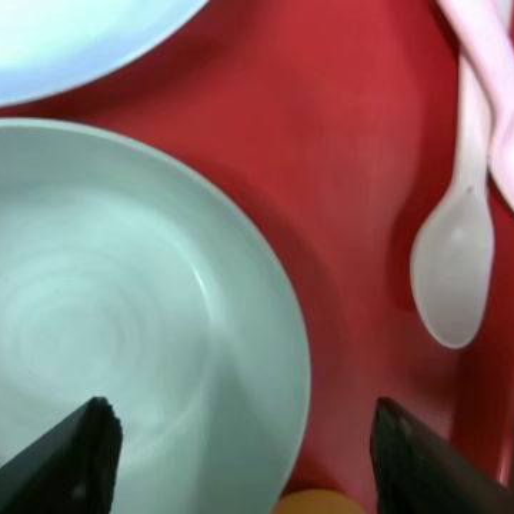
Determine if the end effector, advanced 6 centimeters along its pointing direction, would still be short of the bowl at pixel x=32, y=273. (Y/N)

N

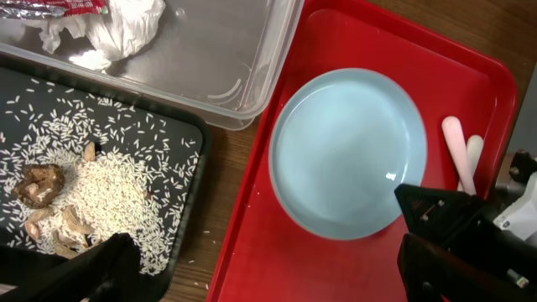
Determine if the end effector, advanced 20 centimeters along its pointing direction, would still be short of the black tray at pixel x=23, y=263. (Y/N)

N

